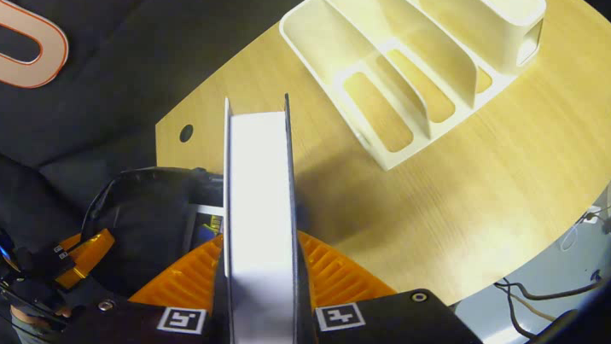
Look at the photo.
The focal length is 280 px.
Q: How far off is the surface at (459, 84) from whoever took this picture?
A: Roughly 33.0 cm.
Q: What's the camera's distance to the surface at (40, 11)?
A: Roughly 26.2 cm.
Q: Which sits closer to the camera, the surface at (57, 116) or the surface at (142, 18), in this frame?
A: The surface at (142, 18).
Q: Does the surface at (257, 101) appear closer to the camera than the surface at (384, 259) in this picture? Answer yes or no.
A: No.
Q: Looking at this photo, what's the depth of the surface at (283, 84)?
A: Roughly 56.8 cm.
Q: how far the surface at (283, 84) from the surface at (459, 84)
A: Roughly 37.1 cm.
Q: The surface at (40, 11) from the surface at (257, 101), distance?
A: Roughly 56.9 cm.
